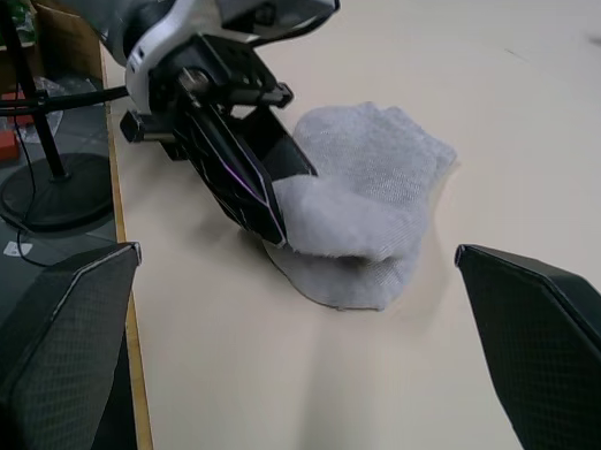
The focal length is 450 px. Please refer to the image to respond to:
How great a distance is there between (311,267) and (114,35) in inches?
6.51

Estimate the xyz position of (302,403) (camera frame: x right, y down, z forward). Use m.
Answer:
(0.000, 0.065, 0.164)

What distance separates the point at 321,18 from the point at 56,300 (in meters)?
0.17

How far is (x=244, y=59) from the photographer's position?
224 mm

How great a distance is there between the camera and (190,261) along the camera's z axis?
0.706ft

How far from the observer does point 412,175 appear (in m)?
0.26

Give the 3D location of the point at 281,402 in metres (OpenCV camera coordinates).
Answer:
(-0.007, 0.064, 0.164)

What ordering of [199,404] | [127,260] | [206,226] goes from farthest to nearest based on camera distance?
[206,226]
[199,404]
[127,260]

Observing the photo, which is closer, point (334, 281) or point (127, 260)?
point (127, 260)

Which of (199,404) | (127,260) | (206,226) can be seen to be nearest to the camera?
(127,260)

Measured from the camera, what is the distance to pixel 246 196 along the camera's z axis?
19.6 cm

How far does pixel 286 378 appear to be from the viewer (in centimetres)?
17.1

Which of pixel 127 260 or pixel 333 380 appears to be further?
pixel 333 380

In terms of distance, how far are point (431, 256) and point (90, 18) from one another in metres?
0.22

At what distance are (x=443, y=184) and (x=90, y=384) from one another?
9.02 inches

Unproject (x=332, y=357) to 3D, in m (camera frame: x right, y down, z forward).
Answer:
(0.012, 0.052, 0.178)

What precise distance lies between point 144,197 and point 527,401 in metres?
0.22

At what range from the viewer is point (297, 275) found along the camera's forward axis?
8.17 inches

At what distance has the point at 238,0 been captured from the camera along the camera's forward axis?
0.18m

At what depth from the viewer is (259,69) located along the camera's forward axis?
0.762 ft

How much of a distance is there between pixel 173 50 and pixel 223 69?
0.03 m

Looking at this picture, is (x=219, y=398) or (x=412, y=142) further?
(x=412, y=142)

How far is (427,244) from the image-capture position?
223 mm
